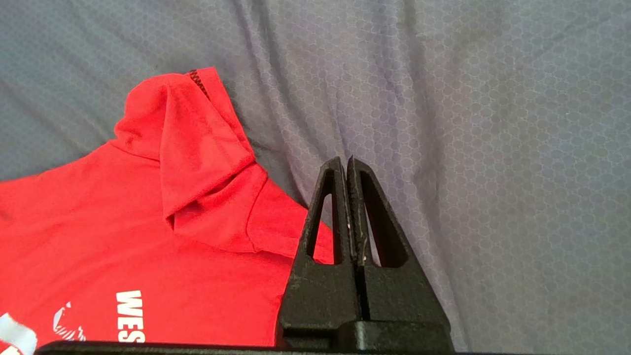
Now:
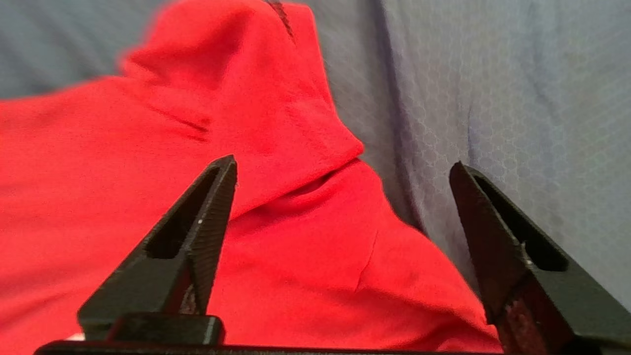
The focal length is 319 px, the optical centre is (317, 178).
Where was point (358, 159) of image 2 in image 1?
[253, 162]
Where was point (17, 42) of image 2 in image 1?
[68, 131]
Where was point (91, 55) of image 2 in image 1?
[102, 129]
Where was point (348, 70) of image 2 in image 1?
[247, 100]
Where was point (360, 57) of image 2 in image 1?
[253, 89]
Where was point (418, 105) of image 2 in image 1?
[295, 114]
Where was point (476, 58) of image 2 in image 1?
[337, 67]
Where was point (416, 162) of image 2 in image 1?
[299, 156]
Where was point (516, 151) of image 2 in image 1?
[378, 132]
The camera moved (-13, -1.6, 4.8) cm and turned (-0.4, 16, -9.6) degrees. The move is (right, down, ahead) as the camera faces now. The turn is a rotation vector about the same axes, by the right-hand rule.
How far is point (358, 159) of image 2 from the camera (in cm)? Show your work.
Same point in image 1: (253, 162)
Lens distortion: small
With the camera's turn undone = (253, 162) rotated by (0.4, -16, 9.6) degrees = (157, 138)
Shift in x = 157 - 358 = -201 px
Pixels from centre = 157 - 317 = -160 px
Depth = (focal length × move right - pixels from centre × move ahead) / shift = (319 × (-13) - (-160) × 4.8) / (-201) = (-4147 - (-768)) / (-201) = -3379 / (-201) = 16.8 cm
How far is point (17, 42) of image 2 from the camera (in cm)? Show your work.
Same point in image 1: (68, 131)
Lens distortion: small
With the camera's turn undone = (68, 131) rotated by (0.4, -16, 9.6) degrees = (-104, 49)
Shift in x = -104 - 17 = -121 px
Pixels from centre = -104 - 317 = -421 px
Depth = (focal length × move right - pixels from centre × move ahead) / shift = (319 × (-13) - (-421) × 4.8) / (-121) = (-4147 - (-2020.8)) / (-121) = -2126.2 / (-121) = 17.6 cm
